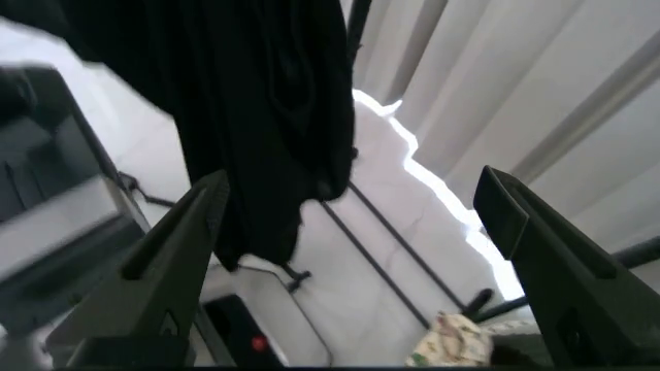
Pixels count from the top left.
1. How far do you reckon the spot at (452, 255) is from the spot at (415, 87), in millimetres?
It comes to 629 mm.
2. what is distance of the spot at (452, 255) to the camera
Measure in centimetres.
Estimated at 123.6 cm.
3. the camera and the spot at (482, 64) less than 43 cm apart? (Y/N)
N.
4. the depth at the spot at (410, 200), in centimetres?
132.8 cm, roughly.
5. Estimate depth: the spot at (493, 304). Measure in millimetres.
1141 mm, roughly.
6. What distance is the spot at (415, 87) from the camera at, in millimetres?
1155 mm from the camera.
